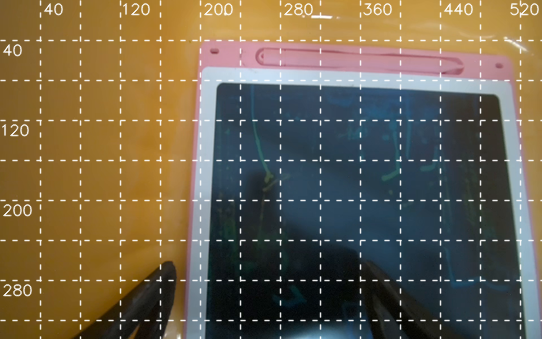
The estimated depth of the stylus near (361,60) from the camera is 4.3 inches.
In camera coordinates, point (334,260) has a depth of 3.7 inches.
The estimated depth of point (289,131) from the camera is 4.0 inches.
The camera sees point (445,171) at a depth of 4.1 inches.
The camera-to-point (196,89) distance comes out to 4.1 inches.
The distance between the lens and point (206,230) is 3.6 inches.
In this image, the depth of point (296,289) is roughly 3.6 inches.
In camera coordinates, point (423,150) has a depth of 4.1 inches.
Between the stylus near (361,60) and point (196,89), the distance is 3.7 inches.
